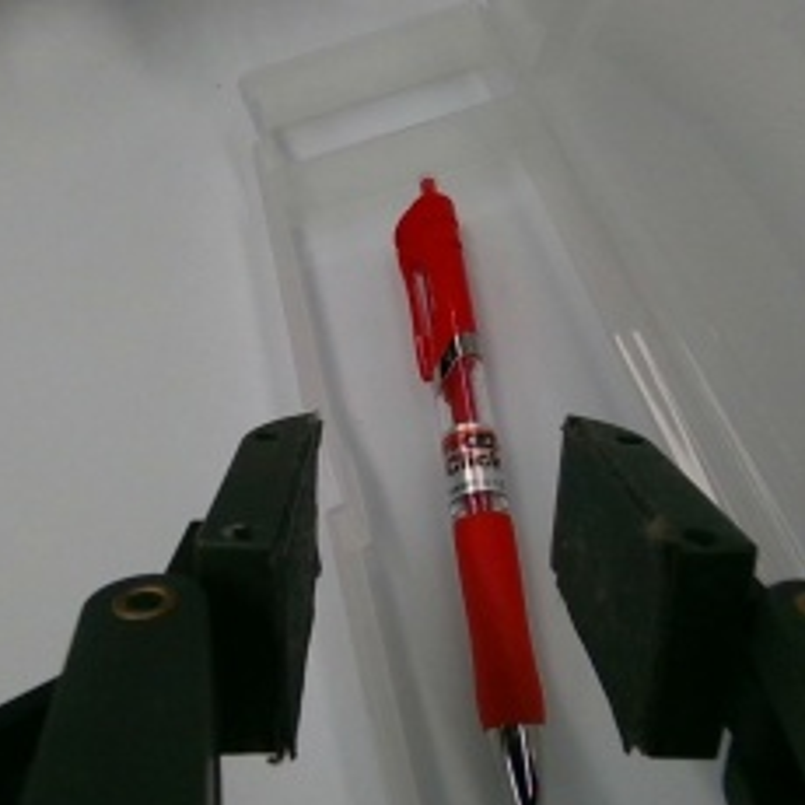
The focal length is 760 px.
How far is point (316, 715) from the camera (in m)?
0.147
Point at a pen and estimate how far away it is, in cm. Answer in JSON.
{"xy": [428, 239], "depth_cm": 18.8}
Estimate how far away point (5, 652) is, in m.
0.166
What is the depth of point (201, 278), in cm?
20.9
